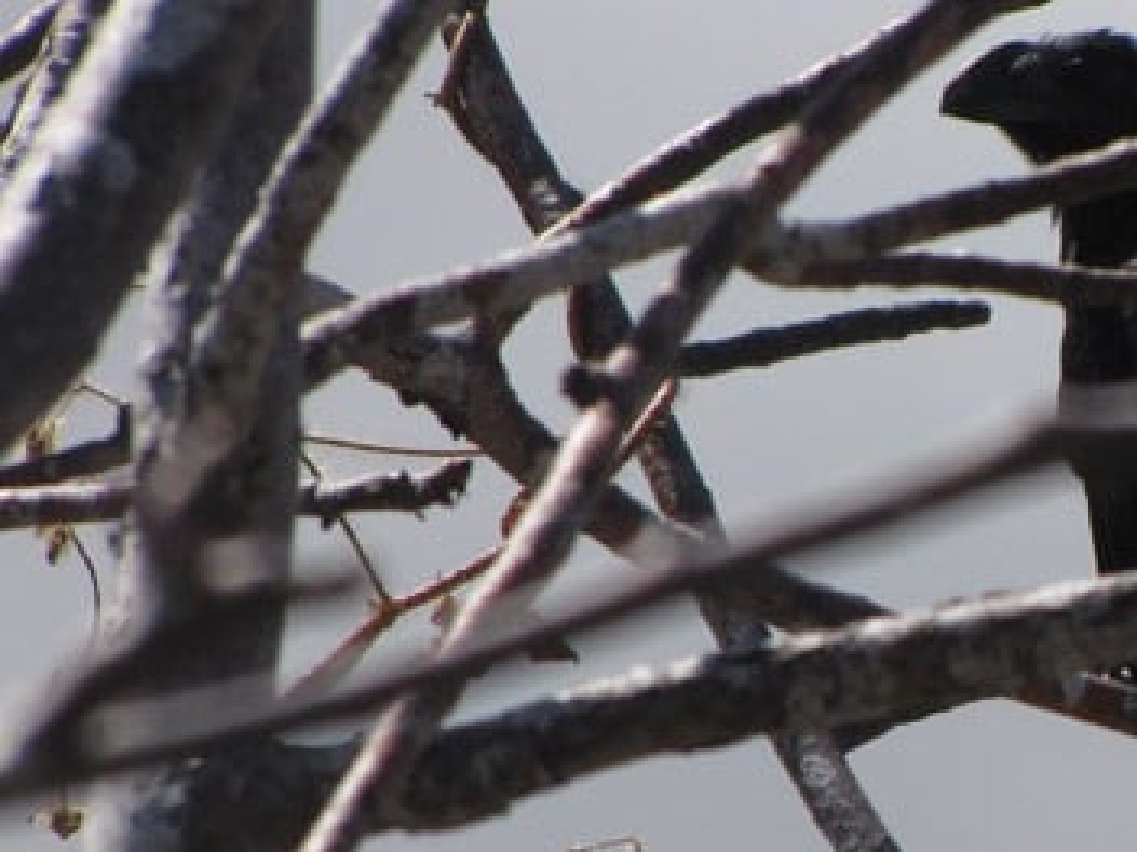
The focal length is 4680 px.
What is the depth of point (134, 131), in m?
0.941
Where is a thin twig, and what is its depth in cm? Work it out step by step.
Position in the image: (827, 335)
Edge pixels: (678, 361), (989, 309)
Span in pixels = sqrt((989 - 678)^2 + (361 - 309)^2) = 315 px
Physical span ≈ 7.8 cm
Depth = focal length * physical span / span in pixels = 4680 * 7.8 / 315 = 115.9 cm
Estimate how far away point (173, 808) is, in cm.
96.0
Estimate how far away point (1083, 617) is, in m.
0.920
